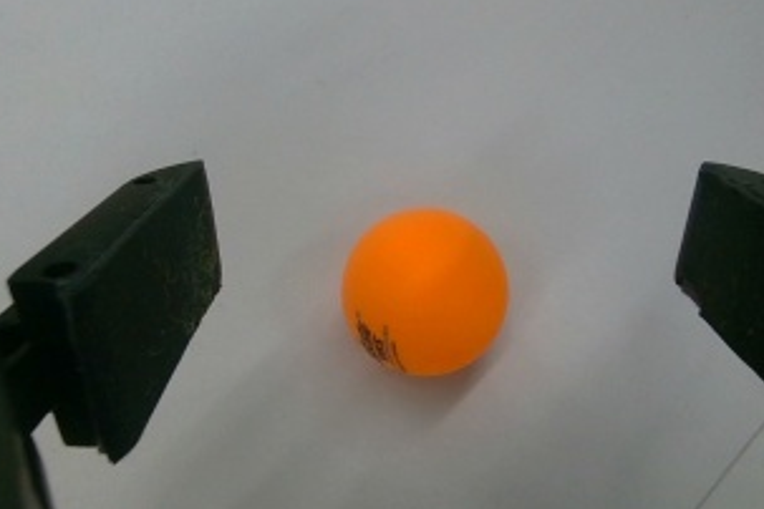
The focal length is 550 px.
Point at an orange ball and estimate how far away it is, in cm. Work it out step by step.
Position in the image: (427, 293)
Opposite edges: (344, 292), (508, 292)
Apparent span = 508 - 344 = 164 px
Actual span ≈ 3.7 cm
Depth = focal length * actual span / apparent span = 550 * 3.7 / 164 = 12.4 cm
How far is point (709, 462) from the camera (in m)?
0.138
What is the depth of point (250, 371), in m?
0.141
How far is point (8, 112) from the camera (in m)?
0.168
